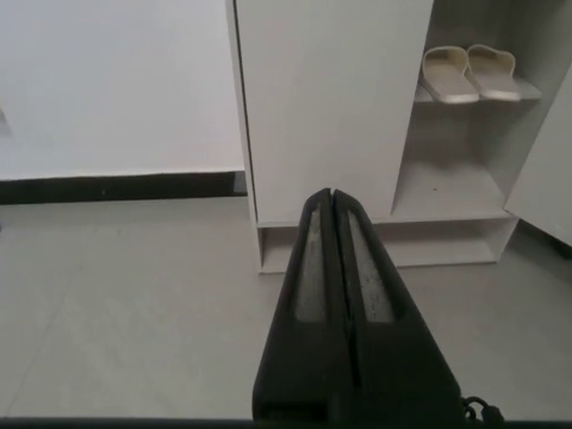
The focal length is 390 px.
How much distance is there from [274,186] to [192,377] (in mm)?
336

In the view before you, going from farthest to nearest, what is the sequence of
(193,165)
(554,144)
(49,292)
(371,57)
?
1. (193,165)
2. (49,292)
3. (554,144)
4. (371,57)

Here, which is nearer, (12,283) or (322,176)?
(322,176)

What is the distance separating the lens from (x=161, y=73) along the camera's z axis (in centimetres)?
77.0

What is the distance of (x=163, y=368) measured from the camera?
2.125 feet

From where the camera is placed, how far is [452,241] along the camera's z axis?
32.02 inches

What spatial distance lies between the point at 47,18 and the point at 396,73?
61.7cm

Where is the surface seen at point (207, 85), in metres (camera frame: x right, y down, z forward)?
(-0.155, -0.257, 0.788)

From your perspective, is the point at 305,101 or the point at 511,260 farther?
the point at 511,260

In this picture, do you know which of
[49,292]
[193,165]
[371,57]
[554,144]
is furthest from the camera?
[193,165]

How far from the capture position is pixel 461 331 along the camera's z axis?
68.7 cm

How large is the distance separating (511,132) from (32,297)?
950 millimetres

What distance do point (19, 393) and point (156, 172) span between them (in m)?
0.494

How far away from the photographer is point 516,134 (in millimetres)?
689

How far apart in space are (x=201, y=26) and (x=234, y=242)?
16.63 inches

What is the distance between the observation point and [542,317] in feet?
2.311

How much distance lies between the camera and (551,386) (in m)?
0.613

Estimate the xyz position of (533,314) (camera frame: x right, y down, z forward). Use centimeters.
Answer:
(46.0, 18.5, 70.9)

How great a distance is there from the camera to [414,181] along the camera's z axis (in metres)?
0.776

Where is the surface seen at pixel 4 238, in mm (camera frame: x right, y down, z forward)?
(-620, 54, 880)

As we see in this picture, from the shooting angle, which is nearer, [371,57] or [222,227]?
[371,57]

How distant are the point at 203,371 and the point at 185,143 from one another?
48.0 cm

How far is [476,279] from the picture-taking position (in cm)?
76.8
